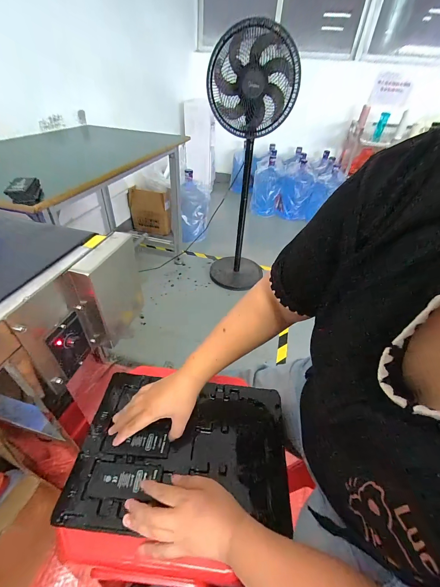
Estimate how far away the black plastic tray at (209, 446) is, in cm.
42.9
